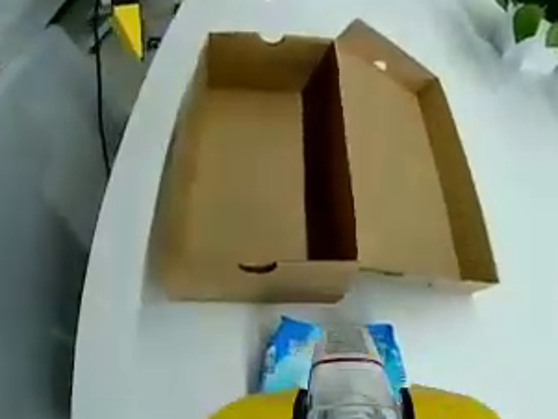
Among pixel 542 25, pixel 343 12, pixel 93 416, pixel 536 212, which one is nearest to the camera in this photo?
pixel 93 416

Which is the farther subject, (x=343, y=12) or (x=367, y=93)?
(x=343, y=12)

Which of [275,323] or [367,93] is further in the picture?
[367,93]

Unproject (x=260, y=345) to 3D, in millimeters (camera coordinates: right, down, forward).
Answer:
(-20, 121, 336)

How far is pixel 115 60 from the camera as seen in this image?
64.99 inches

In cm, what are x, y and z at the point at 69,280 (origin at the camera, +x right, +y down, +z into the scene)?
(-23.4, 7.5, 38.1)

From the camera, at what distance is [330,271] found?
0.952ft

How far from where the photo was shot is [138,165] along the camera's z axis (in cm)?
43.6

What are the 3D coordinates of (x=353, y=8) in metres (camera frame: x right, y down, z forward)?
(0.125, -0.380, 0.656)

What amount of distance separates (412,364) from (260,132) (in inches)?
12.22

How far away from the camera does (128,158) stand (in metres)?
0.440

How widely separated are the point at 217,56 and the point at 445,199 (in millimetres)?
323

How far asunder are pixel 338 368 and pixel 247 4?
26.37 inches

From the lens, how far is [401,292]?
367mm

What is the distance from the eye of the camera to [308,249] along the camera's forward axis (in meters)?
0.387

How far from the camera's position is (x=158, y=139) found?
45.7 cm

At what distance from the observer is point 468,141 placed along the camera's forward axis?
0.485 m

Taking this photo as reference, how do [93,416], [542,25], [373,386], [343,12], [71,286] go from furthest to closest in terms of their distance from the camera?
[343,12] > [542,25] > [71,286] > [93,416] > [373,386]

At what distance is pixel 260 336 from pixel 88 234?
0.237m

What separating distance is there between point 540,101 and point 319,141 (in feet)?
1.452

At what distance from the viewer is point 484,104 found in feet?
1.753

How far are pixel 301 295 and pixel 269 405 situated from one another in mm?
242

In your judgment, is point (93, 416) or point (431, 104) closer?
point (93, 416)
